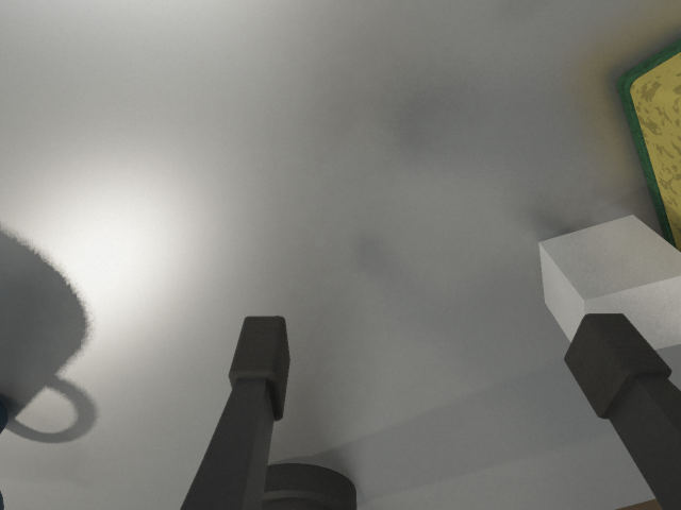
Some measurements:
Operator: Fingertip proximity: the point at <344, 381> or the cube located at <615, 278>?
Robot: the cube located at <615, 278>
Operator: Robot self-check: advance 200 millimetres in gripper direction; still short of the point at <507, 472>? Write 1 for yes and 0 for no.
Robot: 0
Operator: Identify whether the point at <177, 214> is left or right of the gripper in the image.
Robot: left
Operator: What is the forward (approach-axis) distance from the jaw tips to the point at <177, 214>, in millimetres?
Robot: 75 millimetres
